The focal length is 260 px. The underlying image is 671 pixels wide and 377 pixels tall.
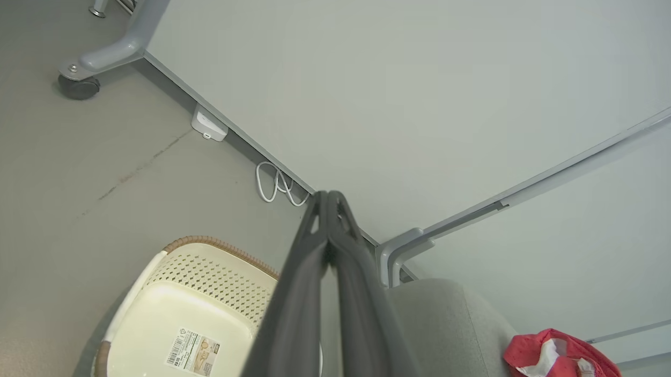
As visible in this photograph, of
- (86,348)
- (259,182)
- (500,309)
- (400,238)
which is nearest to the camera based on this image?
(86,348)

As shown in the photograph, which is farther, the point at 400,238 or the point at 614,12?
the point at 400,238

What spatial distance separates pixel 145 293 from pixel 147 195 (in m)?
0.20

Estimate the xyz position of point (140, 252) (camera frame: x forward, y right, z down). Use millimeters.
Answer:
(468, -351, 116)

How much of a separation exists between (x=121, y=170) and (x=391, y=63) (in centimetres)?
60.7

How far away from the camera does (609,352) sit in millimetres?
1114

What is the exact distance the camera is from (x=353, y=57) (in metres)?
0.58

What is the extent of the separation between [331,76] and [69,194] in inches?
21.69

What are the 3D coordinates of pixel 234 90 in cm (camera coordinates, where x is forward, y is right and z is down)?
(65.0, -25.4, -24.8)

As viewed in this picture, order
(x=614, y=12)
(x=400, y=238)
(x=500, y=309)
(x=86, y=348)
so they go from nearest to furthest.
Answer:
1. (x=86, y=348)
2. (x=614, y=12)
3. (x=400, y=238)
4. (x=500, y=309)

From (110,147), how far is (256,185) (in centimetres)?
34.5

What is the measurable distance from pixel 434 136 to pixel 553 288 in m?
0.88

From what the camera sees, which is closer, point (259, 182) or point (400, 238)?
point (259, 182)

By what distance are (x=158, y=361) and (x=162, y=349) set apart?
0.02 m

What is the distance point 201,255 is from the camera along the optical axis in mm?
428

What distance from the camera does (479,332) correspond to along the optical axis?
0.54 metres

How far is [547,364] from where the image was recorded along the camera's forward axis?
1.502ft

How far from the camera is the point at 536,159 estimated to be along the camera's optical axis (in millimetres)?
695

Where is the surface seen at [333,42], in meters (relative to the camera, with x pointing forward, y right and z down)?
(0.561, -0.002, -0.320)

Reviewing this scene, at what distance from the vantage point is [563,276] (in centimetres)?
96.7

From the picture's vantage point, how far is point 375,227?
920mm

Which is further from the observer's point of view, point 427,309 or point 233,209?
point 233,209

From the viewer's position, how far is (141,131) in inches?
22.97
